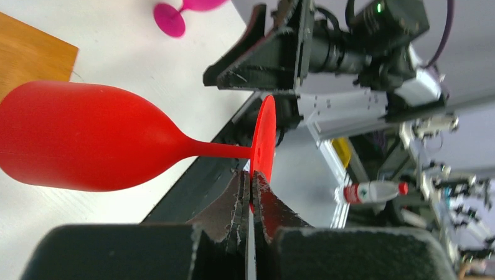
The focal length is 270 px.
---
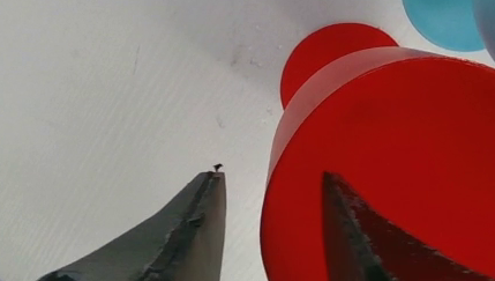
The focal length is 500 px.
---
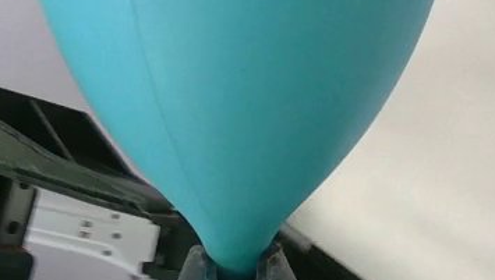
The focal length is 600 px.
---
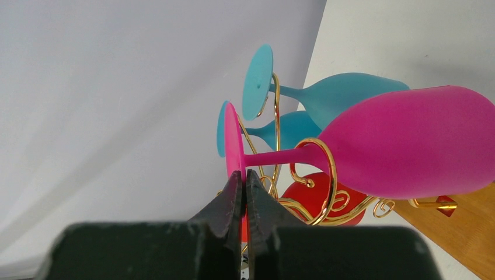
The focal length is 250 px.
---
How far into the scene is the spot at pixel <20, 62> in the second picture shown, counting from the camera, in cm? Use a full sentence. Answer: Relative to the camera, the spot at pixel <20, 62> in the second picture shown sits at a depth of 30.1cm.
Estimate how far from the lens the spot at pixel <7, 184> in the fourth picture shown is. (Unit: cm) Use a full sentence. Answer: The depth of the spot at pixel <7, 184> in the fourth picture shown is 65.3cm.
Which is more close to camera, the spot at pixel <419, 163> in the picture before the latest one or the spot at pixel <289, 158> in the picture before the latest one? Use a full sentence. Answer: For the spot at pixel <419, 163> in the picture before the latest one versus the spot at pixel <289, 158> in the picture before the latest one, closer to the camera is the spot at pixel <289, 158> in the picture before the latest one.
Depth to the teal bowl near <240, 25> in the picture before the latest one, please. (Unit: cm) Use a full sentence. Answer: By my estimate, the teal bowl near <240, 25> in the picture before the latest one is 9.7cm from the camera.
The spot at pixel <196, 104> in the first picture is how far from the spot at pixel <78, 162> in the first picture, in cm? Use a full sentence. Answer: The spot at pixel <78, 162> in the first picture and the spot at pixel <196, 104> in the first picture sit about 44.7cm from each other.
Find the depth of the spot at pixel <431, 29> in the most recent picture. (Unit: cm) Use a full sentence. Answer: From where the picture was taken, the spot at pixel <431, 29> in the most recent picture is about 42.3cm away.
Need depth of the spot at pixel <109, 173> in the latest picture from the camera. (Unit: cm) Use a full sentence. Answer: By my estimate, the spot at pixel <109, 173> in the latest picture is 72.4cm from the camera.
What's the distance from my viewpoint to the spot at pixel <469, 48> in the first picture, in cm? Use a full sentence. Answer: The camera sees the spot at pixel <469, 48> in the first picture at a depth of 63.4cm.
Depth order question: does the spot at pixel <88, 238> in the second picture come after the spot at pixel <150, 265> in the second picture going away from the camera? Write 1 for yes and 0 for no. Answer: 1
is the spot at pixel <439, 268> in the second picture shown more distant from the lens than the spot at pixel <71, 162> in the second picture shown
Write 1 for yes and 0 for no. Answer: 0
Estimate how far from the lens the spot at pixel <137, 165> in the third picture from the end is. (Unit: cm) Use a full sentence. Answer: The depth of the spot at pixel <137, 165> in the third picture from the end is 31.3cm.
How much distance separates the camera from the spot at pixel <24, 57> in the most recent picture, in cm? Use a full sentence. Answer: Seen from the camera, the spot at pixel <24, 57> in the most recent picture lies at a depth of 55.5cm.
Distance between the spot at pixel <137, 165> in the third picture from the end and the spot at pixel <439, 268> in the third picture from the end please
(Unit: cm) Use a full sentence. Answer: Measured point to point, the spot at pixel <137, 165> in the third picture from the end and the spot at pixel <439, 268> in the third picture from the end are 25.5cm apart.
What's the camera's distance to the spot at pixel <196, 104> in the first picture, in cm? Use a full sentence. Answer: The scene depth at the spot at pixel <196, 104> in the first picture is 56.9cm.
